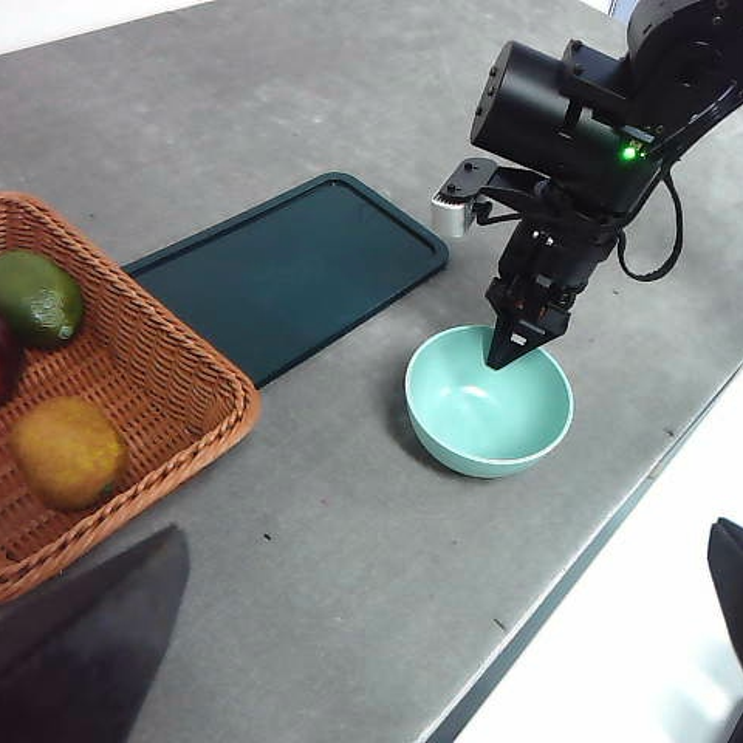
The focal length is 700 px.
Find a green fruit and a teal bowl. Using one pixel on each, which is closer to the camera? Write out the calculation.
Green fruit: pixel (30, 296), depth ~ 46.9 cm
Teal bowl: pixel (489, 406), depth ~ 53.9 cm
Compare the depths: 46.9 < 53.9
Closer: green fruit
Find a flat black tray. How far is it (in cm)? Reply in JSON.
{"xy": [293, 263], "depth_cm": 61.4}
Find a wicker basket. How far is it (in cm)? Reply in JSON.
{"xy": [178, 389], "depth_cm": 47.8}
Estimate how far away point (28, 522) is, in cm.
42.5
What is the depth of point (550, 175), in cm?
41.3
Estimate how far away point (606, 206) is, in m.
0.414
